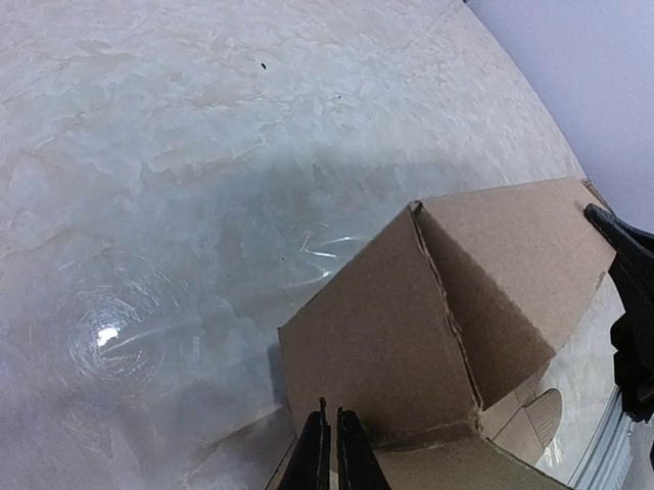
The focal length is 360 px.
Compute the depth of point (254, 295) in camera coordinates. Around 0.187 metres
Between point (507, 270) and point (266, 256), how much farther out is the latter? Around 0.120 metres
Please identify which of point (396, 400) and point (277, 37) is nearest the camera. Point (396, 400)
